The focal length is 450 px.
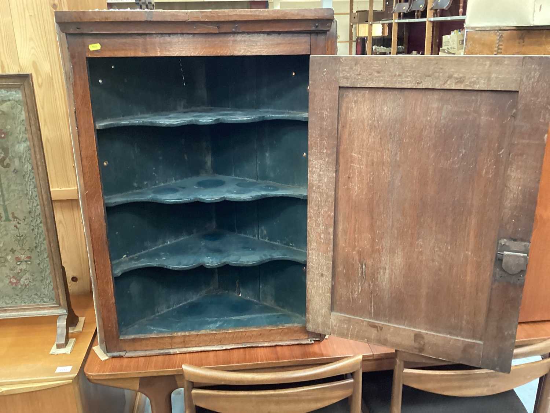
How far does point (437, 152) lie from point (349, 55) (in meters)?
0.32

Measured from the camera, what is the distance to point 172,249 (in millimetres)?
1663

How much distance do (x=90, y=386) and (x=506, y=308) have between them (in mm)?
1365

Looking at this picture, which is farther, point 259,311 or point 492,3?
point 259,311

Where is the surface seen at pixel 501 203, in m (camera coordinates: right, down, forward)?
(0.54, -0.01, 1.08)

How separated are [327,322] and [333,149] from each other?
0.52 meters

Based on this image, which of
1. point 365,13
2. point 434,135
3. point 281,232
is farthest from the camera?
point 365,13

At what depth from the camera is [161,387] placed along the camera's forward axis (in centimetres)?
145

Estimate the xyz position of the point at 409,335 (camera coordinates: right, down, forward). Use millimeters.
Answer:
(375, 359, 1255)

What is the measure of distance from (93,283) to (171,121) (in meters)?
0.56

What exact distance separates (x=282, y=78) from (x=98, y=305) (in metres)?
0.96

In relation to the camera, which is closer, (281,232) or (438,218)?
(438,218)

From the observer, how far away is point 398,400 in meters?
1.38

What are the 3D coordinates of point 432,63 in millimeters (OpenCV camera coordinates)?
(367, -334, 1050)

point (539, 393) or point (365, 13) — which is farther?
point (365, 13)

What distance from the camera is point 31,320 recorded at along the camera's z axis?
5.64ft

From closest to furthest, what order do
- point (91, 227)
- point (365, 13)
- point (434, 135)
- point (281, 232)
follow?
point (434, 135)
point (91, 227)
point (281, 232)
point (365, 13)

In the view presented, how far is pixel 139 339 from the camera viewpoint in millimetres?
1476

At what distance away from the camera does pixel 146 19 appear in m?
1.19

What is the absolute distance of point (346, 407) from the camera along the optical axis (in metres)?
1.58

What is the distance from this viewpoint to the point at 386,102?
1.12 meters

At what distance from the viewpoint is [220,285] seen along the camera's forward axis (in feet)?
6.27

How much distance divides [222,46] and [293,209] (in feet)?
2.00
